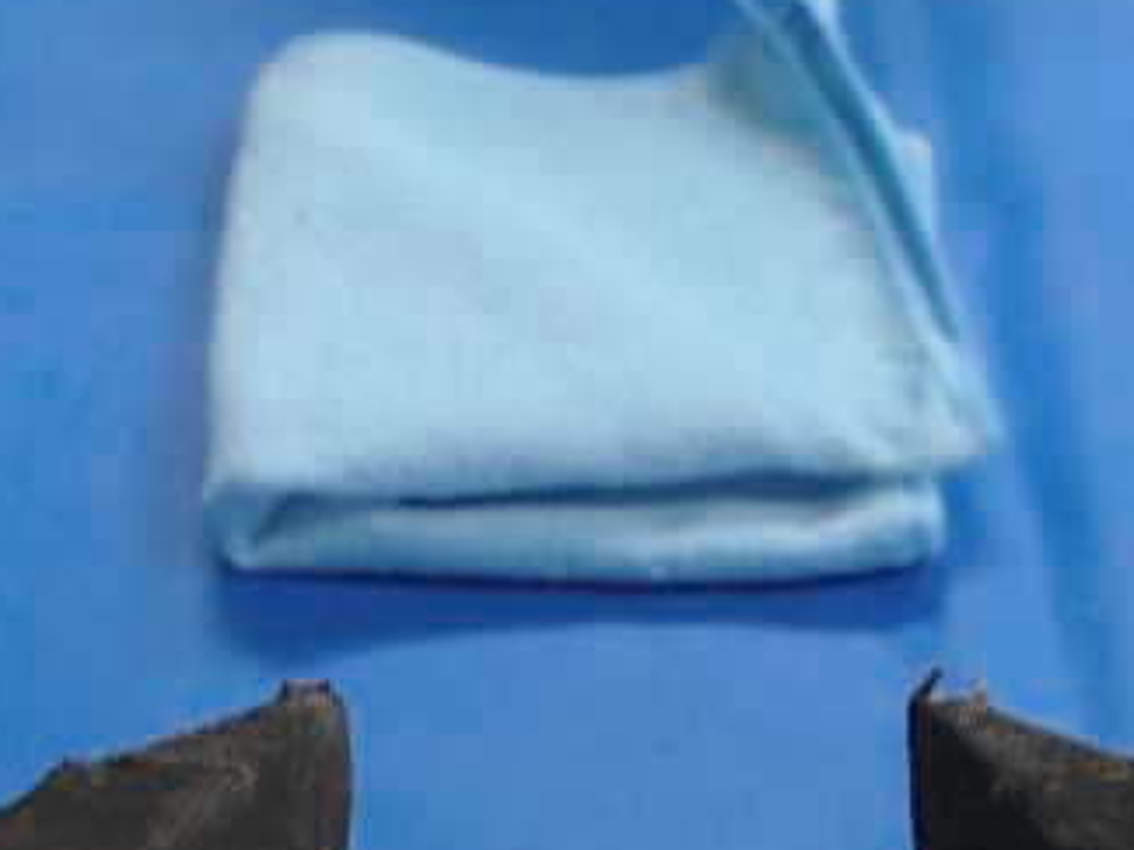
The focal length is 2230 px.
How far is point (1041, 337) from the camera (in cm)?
45.5
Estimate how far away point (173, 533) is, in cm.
42.5
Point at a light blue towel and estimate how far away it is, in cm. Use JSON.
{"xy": [565, 313], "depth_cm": 44.5}
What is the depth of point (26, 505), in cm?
43.2
